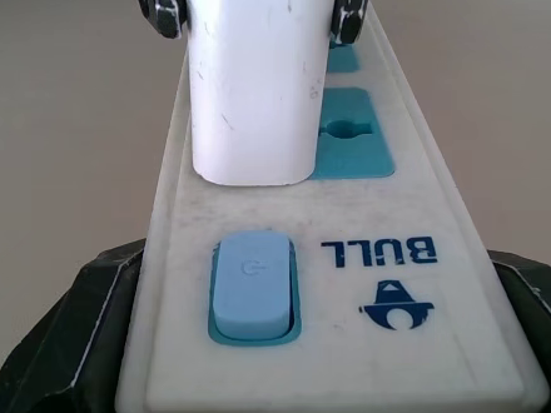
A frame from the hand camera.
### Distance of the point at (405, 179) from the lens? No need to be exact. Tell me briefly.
4 inches from the camera.

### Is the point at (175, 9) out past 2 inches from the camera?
yes

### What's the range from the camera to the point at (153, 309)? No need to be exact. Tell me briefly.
Depth: 3 inches.

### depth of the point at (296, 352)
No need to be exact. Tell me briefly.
Roughly 3 inches from the viewpoint.

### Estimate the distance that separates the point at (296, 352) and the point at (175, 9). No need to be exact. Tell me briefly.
Around 2 inches.

